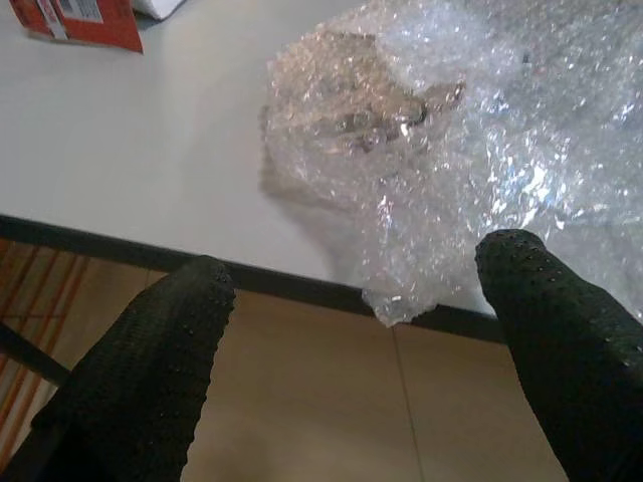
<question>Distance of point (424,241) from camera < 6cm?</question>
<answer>No</answer>
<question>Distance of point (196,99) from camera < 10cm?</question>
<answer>No</answer>
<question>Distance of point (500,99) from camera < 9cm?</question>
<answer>No</answer>
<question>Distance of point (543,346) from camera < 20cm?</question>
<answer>Yes</answer>
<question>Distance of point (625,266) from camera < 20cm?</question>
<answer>Yes</answer>
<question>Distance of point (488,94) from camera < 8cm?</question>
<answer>No</answer>
